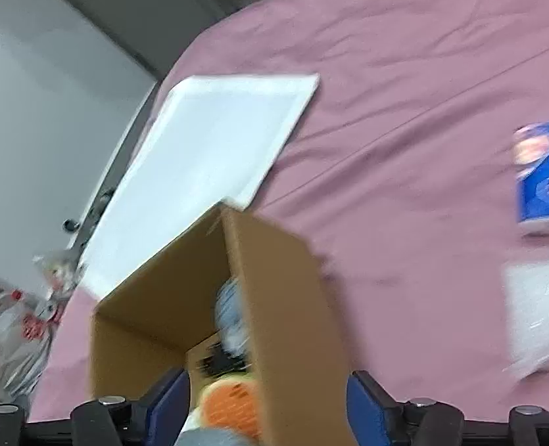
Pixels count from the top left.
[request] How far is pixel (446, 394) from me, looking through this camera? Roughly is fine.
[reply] 248 mm.
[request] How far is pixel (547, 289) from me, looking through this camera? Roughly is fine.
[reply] 217 mm.
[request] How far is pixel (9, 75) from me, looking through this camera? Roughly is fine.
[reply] 1334 mm.
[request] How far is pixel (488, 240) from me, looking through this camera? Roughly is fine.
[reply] 280 mm.
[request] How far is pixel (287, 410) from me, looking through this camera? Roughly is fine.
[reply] 206 mm.
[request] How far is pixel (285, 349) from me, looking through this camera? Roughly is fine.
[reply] 235 mm.
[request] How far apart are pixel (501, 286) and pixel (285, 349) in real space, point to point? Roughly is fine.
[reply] 132 mm.
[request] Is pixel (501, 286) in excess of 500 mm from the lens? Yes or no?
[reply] No.
